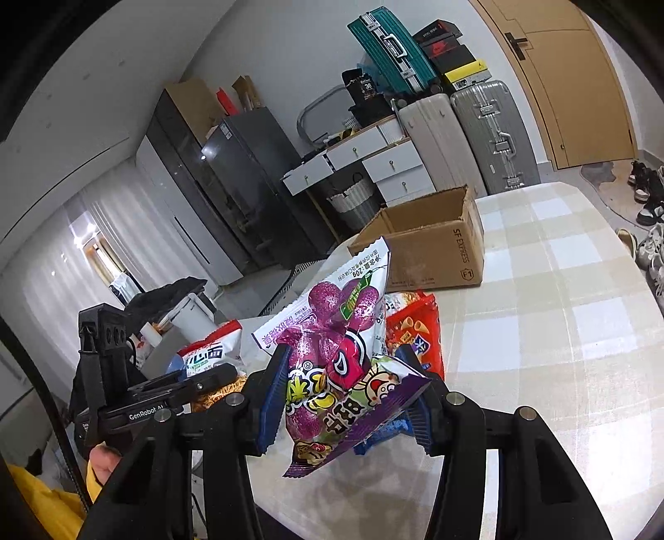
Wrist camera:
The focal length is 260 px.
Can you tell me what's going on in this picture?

A black gripper holds a colourful snack bag over a table with a cardboard box and other packets, in a room with suitcases, a dark fridge and a wooden door.

Depth to the spot at <409, 192>, please.

1.65 metres

If I'm looking through this camera, how far away is the spot at <193, 222>?

2.96 metres

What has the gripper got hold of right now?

A purple and white candy bag

If I'm looking through this camera, how far away is the purple candy bag near <336, 374>?

0.10 metres

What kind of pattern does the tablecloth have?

A pale checked pattern

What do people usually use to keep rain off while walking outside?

An umbrella

